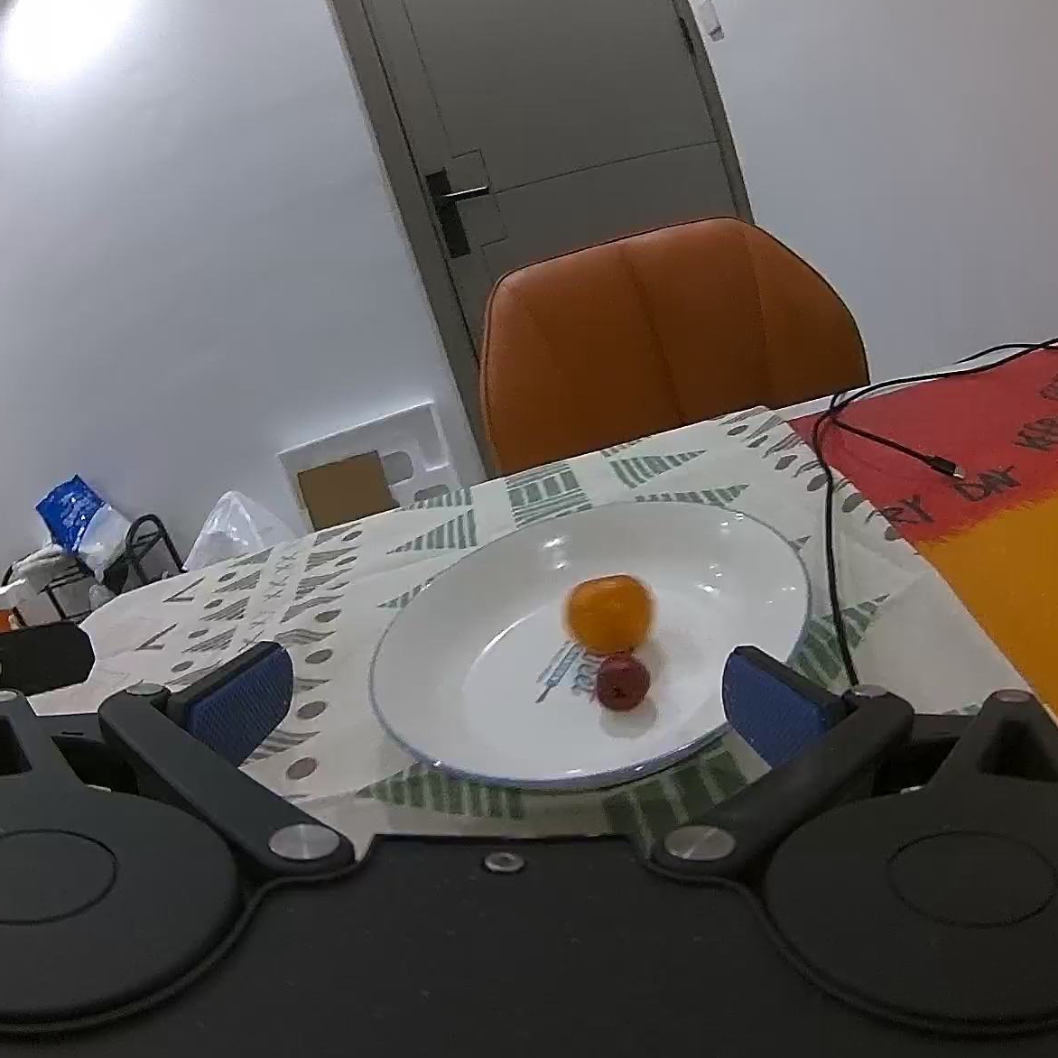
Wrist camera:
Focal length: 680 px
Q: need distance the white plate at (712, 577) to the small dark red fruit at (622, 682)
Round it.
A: 9 cm
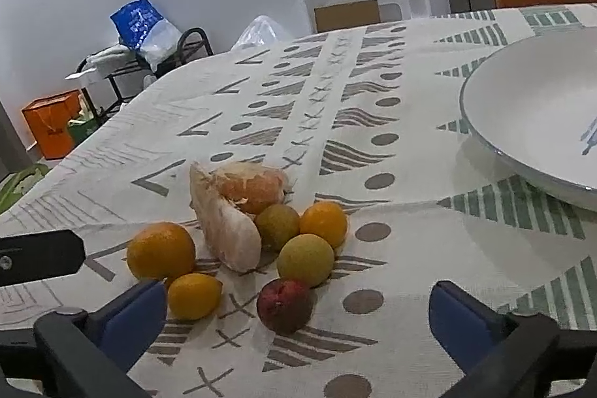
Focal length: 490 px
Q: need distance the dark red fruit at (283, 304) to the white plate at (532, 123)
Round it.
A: 19 cm
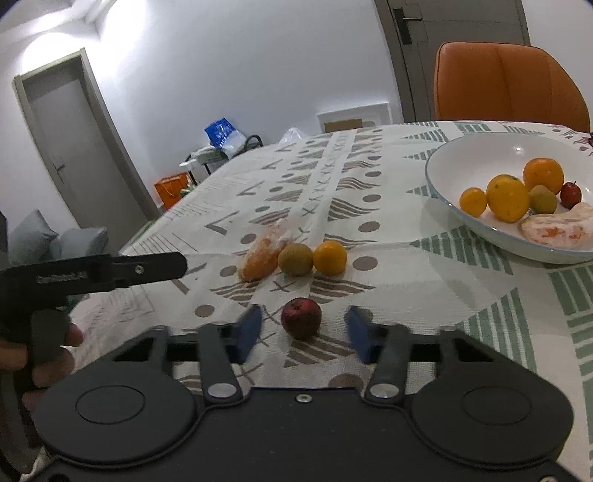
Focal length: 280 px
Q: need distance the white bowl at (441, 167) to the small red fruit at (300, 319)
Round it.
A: 19 cm
